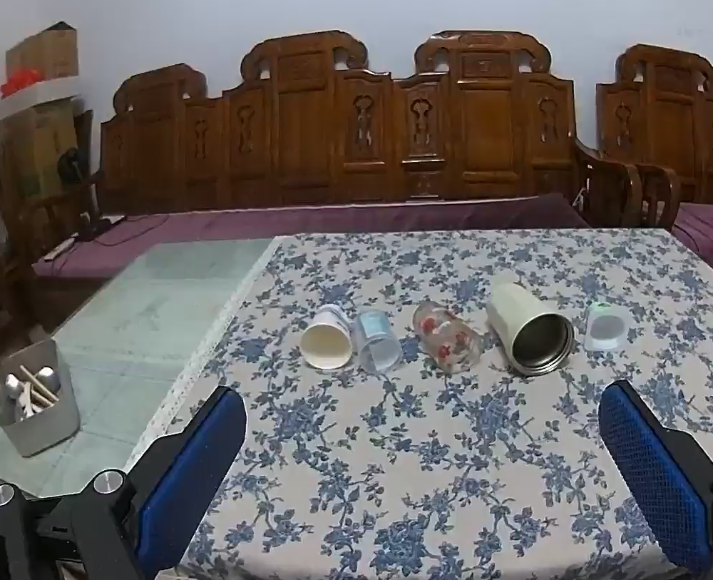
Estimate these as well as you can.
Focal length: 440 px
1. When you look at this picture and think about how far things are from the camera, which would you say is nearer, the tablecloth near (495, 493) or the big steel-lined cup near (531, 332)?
the tablecloth
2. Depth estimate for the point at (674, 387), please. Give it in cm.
around 45.6 cm
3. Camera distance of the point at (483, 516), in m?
around 0.365 m
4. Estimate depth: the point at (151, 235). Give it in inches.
around 60.4 in
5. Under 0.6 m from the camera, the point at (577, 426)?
yes
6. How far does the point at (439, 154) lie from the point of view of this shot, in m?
around 1.575 m
